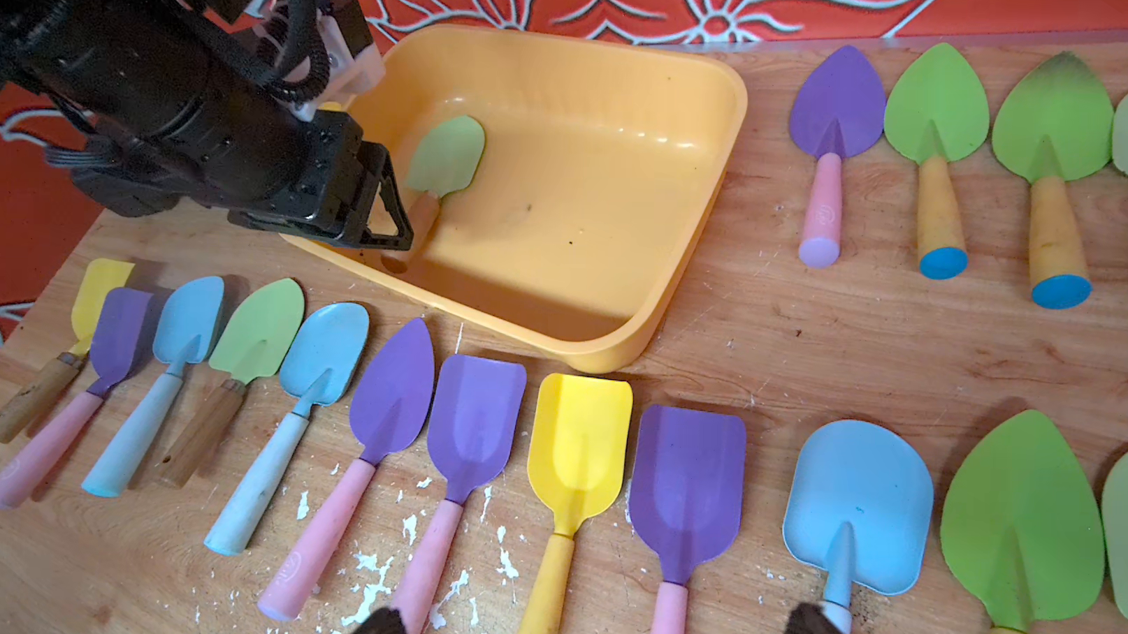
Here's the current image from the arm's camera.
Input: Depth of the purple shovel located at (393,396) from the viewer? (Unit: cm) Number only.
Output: 38.0
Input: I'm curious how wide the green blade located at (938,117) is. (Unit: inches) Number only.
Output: 3.3
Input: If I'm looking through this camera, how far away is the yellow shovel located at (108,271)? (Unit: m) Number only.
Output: 0.501
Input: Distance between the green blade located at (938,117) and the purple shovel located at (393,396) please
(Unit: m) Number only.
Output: 0.482
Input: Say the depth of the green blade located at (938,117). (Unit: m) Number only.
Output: 0.371
